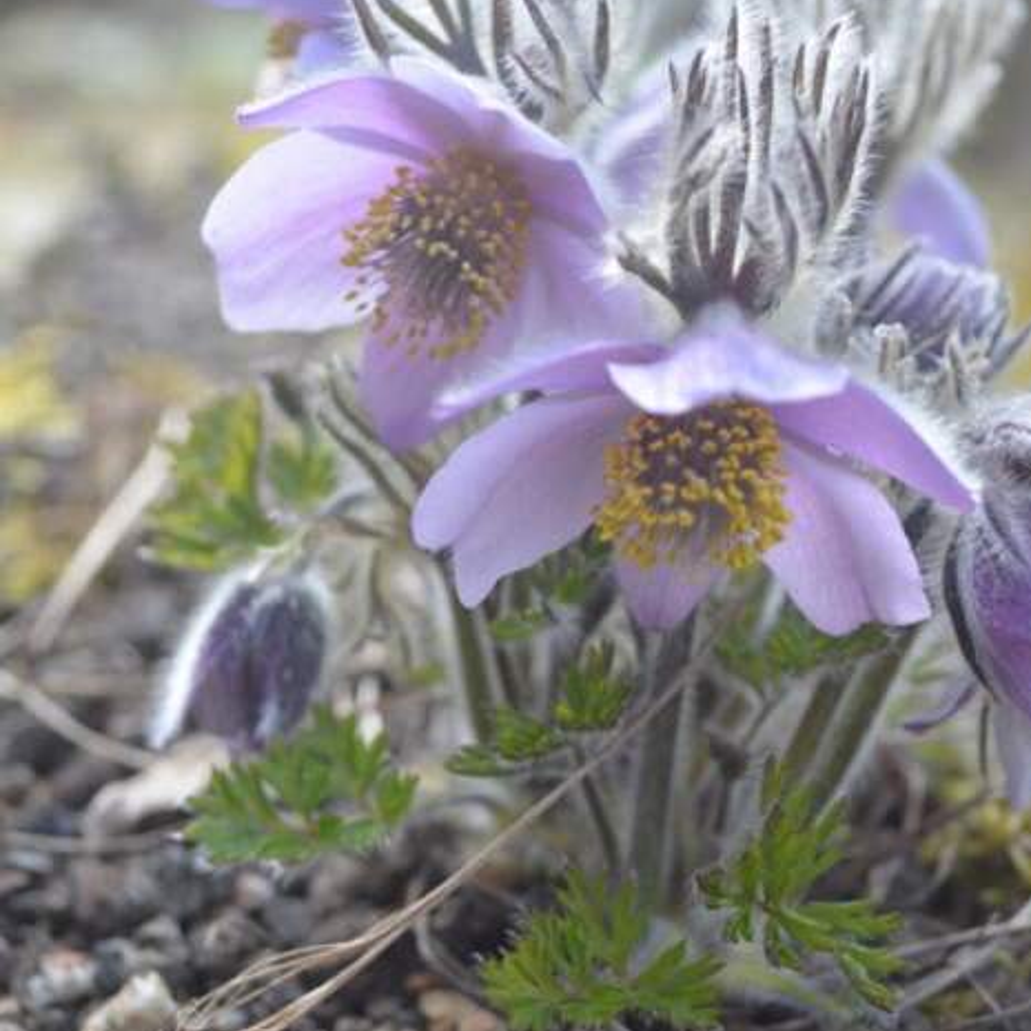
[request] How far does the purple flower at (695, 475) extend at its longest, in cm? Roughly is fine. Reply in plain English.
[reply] It's about 5 cm long.
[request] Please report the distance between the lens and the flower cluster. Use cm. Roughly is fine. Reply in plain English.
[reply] It's 29 cm away.
